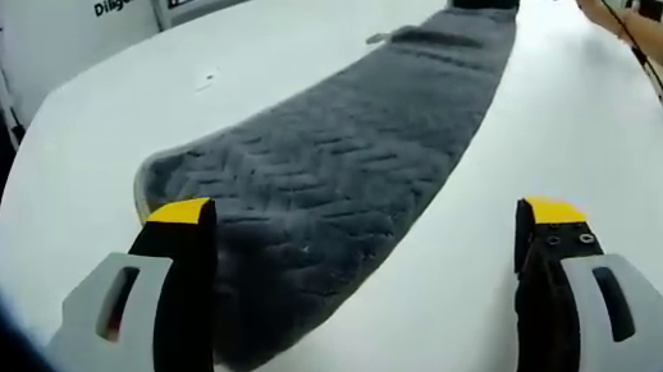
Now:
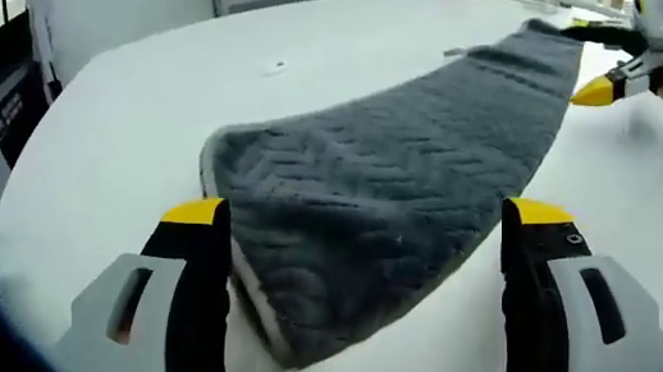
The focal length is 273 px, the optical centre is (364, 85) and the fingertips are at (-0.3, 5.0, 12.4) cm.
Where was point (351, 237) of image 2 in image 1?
[259, 251]
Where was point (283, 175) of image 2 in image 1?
[205, 195]
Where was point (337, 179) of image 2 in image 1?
[251, 193]
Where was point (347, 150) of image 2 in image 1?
[262, 161]
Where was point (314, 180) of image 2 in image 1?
[231, 197]
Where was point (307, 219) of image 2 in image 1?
[224, 237]
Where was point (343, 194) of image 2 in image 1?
[256, 208]
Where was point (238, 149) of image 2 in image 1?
[164, 175]
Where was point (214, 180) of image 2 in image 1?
[147, 208]
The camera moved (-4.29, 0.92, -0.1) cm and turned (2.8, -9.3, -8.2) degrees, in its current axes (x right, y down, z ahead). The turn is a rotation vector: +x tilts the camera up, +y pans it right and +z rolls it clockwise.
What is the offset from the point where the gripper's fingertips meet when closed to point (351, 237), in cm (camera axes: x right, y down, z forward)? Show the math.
Same point in image 1: (259, 251)
Lens distortion: too large to triangulate
Depth by eye ≈ 12.9 cm
Right of the camera ≈ -0.7 cm
Down from the camera ≈ 8.1 cm
From the fingertips = (right, down, depth) − fingertips = (-0.7, 8.1, 12.9) − (-0.3, 5.0, 12.4) = (-0.4, 3.1, 0.5) cm
Between the fingers? no
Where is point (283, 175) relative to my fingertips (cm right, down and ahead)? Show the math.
Same point in image 1: (205, 195)
Lens distortion: too large to triangulate
Depth by eye ≈ 17.5 cm
Right of the camera ≈ -5.6 cm
Down from the camera ≈ 6.3 cm
From the fingertips = (right, down, depth) − fingertips = (-5.6, 6.3, 17.5) − (-0.3, 5.0, 12.4) = (-5.3, 1.3, 5.1) cm
Between the fingers? no
